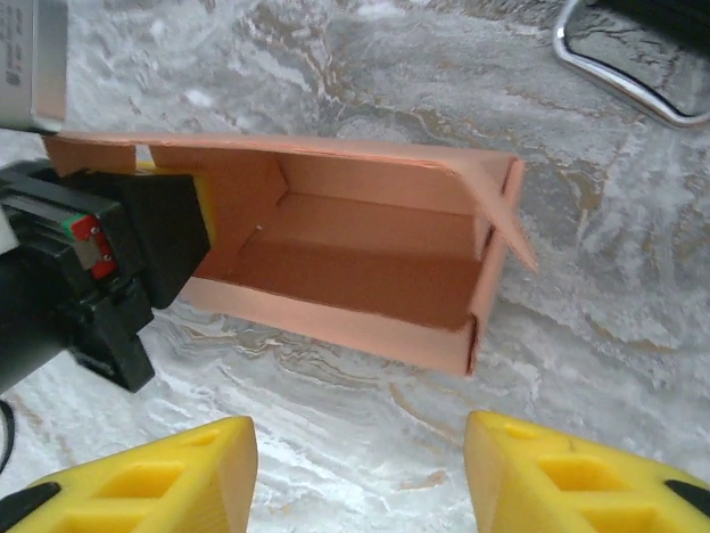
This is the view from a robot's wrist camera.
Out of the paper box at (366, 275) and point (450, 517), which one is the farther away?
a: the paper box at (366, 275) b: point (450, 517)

a

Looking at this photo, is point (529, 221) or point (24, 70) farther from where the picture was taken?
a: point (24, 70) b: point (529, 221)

b

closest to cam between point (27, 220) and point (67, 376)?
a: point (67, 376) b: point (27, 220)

b

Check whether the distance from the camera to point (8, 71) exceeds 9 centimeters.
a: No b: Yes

b

